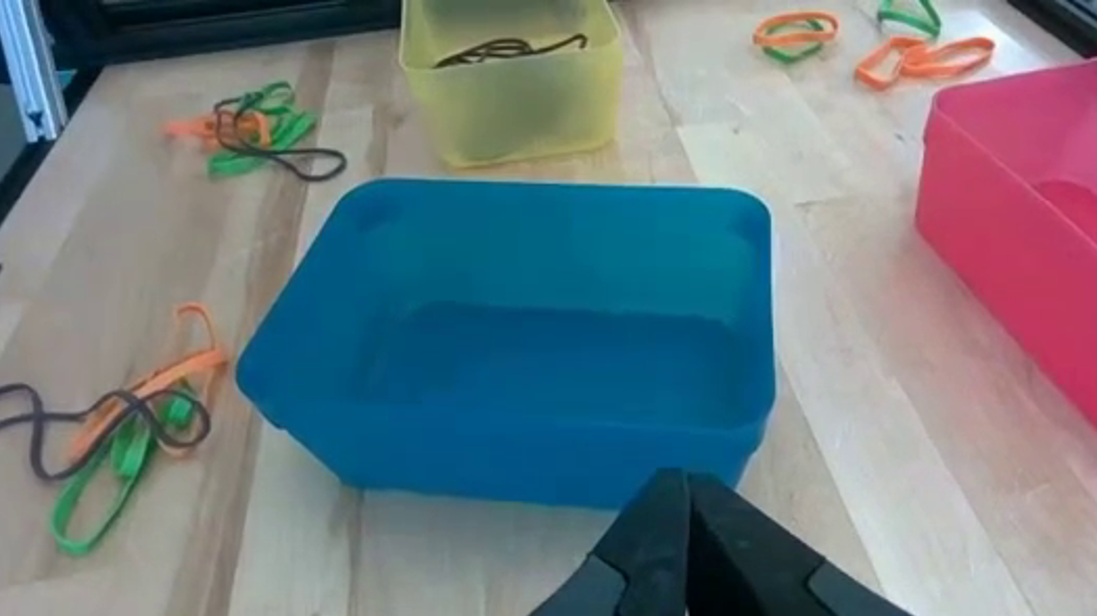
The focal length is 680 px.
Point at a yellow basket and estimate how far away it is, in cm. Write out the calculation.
Position in the image: (519, 107)
Opposite edges: (410, 83), (619, 83)
Size in pixels = 619 - 410 = 209 px
Physical size ≈ 11.8 cm
Depth = focal length × physical size / size in pixels = 680 × 11.8 / 209 = 38.4 cm
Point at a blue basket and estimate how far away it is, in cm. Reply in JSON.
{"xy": [508, 351], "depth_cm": 32.4}
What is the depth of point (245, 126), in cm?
45.0
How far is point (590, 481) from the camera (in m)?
0.246
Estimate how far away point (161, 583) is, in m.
0.256
